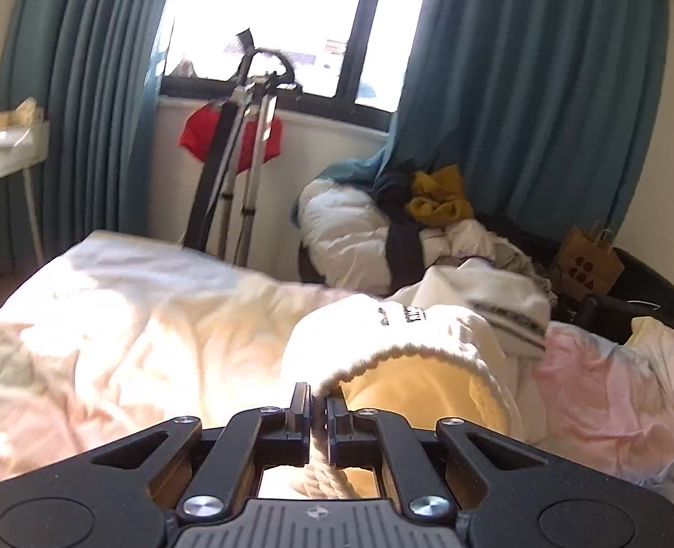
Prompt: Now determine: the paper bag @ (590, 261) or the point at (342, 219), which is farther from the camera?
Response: the paper bag @ (590, 261)

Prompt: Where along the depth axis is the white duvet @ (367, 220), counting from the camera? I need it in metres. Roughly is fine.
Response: 1.16 m from the camera.

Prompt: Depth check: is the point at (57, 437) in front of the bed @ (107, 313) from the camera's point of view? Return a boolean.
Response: True

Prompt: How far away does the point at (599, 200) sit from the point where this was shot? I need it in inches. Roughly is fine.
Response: Roughly 64 in.

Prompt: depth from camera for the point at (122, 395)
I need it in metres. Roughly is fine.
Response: That's 0.31 m.

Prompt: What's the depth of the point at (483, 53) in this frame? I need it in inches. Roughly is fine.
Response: The camera is 52 in from the point at (483, 53).

